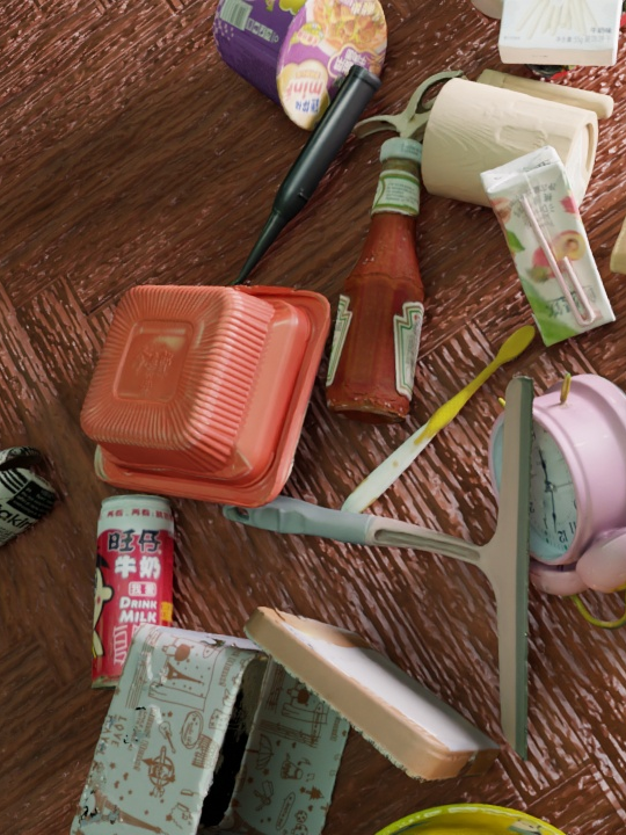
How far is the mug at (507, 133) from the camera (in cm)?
76.7
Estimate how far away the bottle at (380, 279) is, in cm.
76.3
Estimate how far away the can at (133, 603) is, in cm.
75.7
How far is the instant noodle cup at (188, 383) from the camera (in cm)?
76.3
